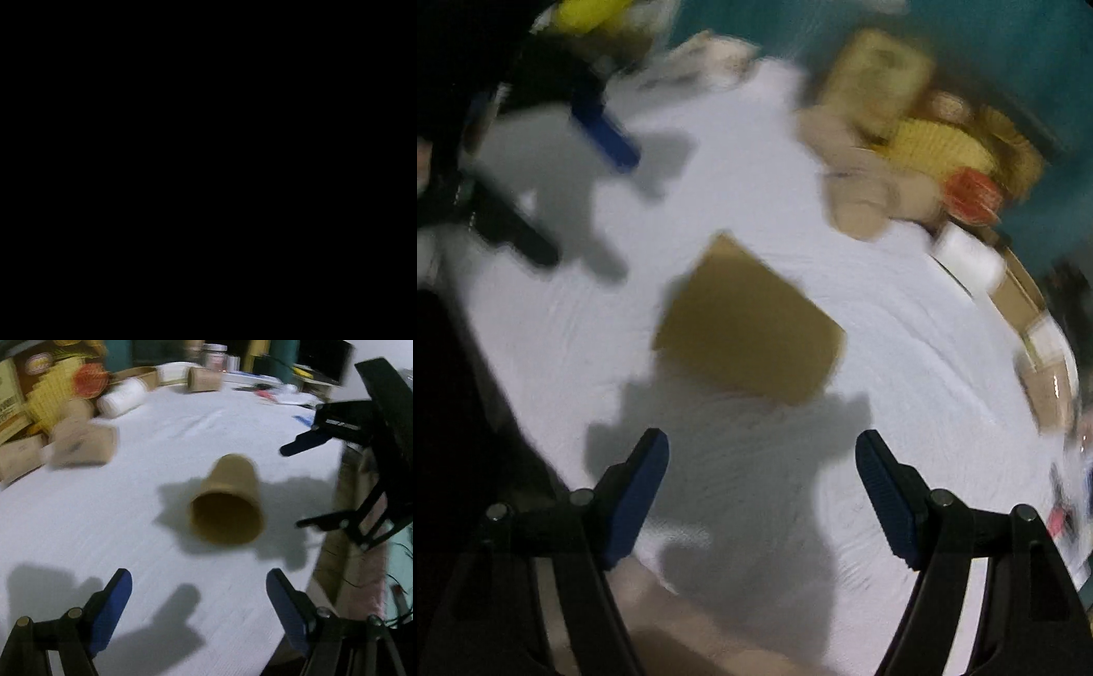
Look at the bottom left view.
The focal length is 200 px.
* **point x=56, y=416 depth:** 11.5 in.
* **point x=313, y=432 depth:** 6.9 in.
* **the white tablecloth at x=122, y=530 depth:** 8.2 in.
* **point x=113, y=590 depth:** 3.4 in.
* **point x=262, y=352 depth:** 32.7 in.
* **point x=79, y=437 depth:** 9.0 in.
